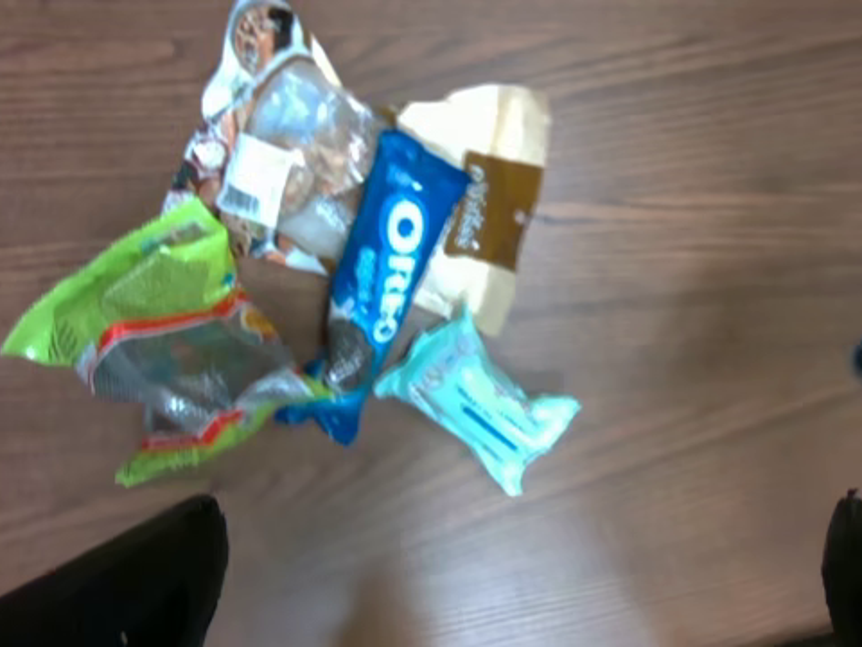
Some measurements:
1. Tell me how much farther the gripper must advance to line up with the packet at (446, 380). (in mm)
Approx. 247 mm.
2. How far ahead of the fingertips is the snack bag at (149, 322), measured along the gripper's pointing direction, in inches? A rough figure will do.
Something like 8 in.
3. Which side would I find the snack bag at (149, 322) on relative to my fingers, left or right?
The answer is left.
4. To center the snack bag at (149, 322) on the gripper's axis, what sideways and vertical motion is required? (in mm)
It's 202 mm to the left and 66 mm down.
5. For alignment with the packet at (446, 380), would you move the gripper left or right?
The packet at (446, 380)? left.
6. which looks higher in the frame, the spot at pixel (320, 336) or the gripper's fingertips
The spot at pixel (320, 336) is higher in the frame.
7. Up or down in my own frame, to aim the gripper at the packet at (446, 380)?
For pointing at the packet at (446, 380), the required vertical shift in the tool frame is down.
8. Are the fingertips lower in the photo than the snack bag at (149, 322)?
Yes.
